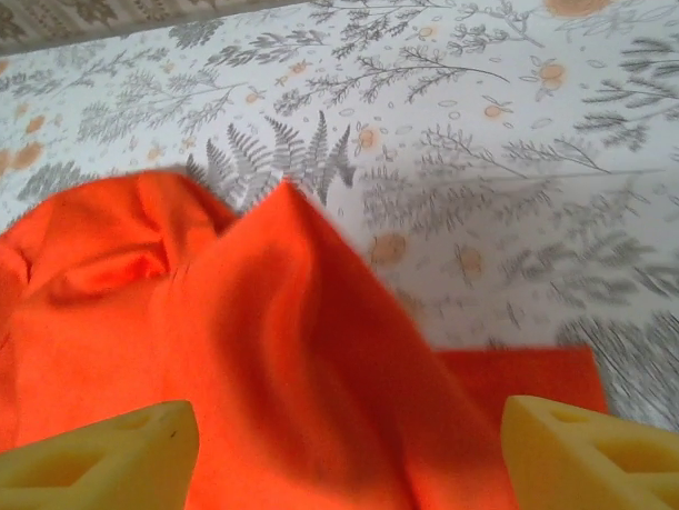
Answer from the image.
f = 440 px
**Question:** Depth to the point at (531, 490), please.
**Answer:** About 0.081 meters

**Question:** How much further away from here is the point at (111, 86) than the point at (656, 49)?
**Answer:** About 0.154 meters

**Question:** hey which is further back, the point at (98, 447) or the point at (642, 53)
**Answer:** The point at (642, 53)

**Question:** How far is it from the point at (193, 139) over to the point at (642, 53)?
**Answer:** About 0.300 meters

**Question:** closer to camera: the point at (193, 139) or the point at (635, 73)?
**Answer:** The point at (635, 73)

